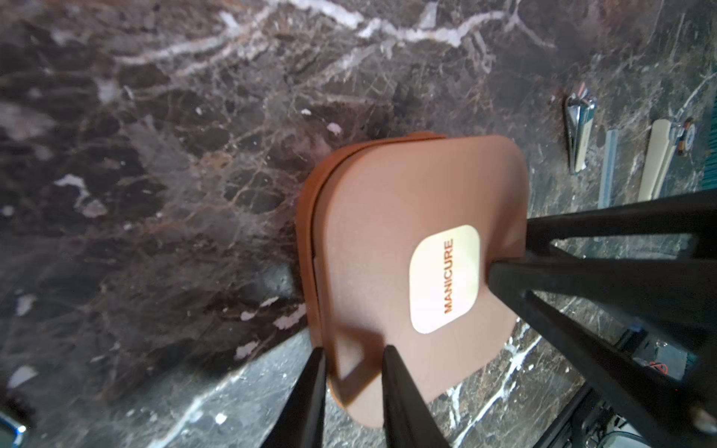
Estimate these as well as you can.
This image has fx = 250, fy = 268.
Q: distance between the surface at (x=390, y=23) and the brown case near (x=388, y=212)?
a) 7.7 centimeters b) 29.4 centimeters c) 15.1 centimeters d) 57.4 centimeters
a
Identify whichever of the surface at (x=165, y=29) and the surface at (x=390, y=23) lies farther from the camera.
a) the surface at (x=165, y=29) b) the surface at (x=390, y=23)
b
How much further from the lens than the brown case near (x=388, y=212) is the surface at (x=496, y=256)?
a) 1.6 centimeters b) 0.8 centimeters c) 6.6 centimeters d) 3.2 centimeters
d
Which of the surface at (x=80, y=328) and the surface at (x=531, y=171) is at the greater distance from the camera?
a) the surface at (x=80, y=328) b) the surface at (x=531, y=171)
b
camera to the surface at (x=193, y=322) distance pls
a) 8.9 centimeters b) 19.2 centimeters
a
Is the surface at (x=130, y=410) nearer than 5 centimeters to the camera or not?
a) Yes b) No
b
In the actual world, the surface at (x=80, y=328) is how far from the surface at (x=130, y=410)?
a) 3.2 centimeters b) 7.0 centimeters c) 1.5 centimeters d) 15.3 centimeters
a
